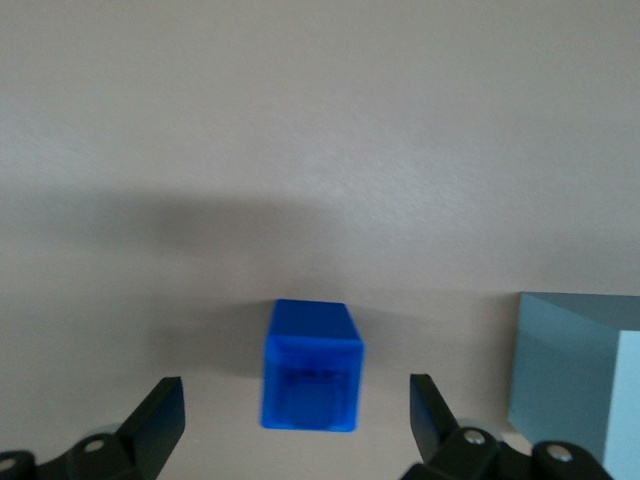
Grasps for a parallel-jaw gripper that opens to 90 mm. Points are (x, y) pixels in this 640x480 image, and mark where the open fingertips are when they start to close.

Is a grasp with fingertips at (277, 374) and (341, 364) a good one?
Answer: No

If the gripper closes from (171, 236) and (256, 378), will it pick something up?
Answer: No

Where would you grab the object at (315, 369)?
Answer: [[244, 359], [373, 361]]

